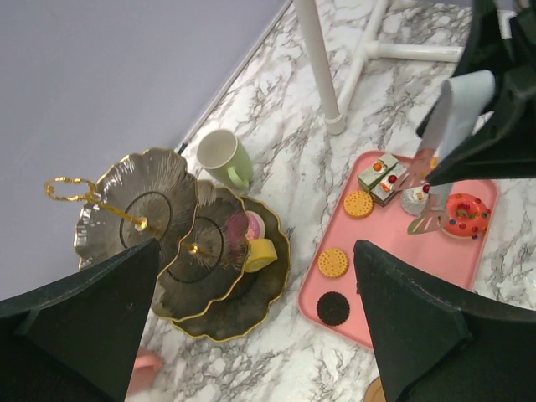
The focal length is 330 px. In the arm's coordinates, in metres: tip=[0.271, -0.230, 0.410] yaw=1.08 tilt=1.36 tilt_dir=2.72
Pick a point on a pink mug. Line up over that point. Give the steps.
Pink mug: at (147, 363)
Going straight down, the gripper lands at: (353, 334)
Offset right in the picture: about -0.291 m
Offset up in the picture: about -0.039 m
Picture right, in the arm's axes = (cos(yaw), sin(yaw)) = (cos(1.08), sin(1.08)) = (0.471, 0.882)
Picture up, in the arm's axes = (-sin(yaw), cos(yaw)) = (-0.882, 0.471)
Move = offset right * picture right + offset up * picture up = -0.291 * (0.471, 0.882) + (-0.039) * (-0.882, 0.471) = (-0.103, -0.275) m
New position = tip + move = (0.271, -0.230) + (-0.103, -0.275) = (0.168, -0.505) m
Length of the move = sqrt((-0.103)^2 + (-0.275)^2) = 0.294 m
Already lined up (within 0.02 m)? 0.294 >= 0.02, so no
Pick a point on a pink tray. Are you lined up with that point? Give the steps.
Pink tray: at (450, 259)
Going straight down, the gripper lands at: (353, 334)
Offset right in the picture: about 0.150 m
Offset up in the picture: about 0.096 m
Picture right, in the arm's axes = (cos(yaw), sin(yaw)) = (cos(1.08), sin(1.08)) = (0.471, 0.882)
Picture up, in the arm's axes = (-sin(yaw), cos(yaw)) = (-0.882, 0.471)
Move = offset right * picture right + offset up * picture up = 0.150 * (0.471, 0.882) + 0.096 * (-0.882, 0.471) = (-0.014, 0.178) m
New position = tip + move = (0.271, -0.230) + (-0.014, 0.178) = (0.257, -0.052) m
Length of the move = sqrt((-0.014)^2 + 0.178^2) = 0.179 m
Lined up (within 0.02 m)? 0.179 >= 0.02, so no
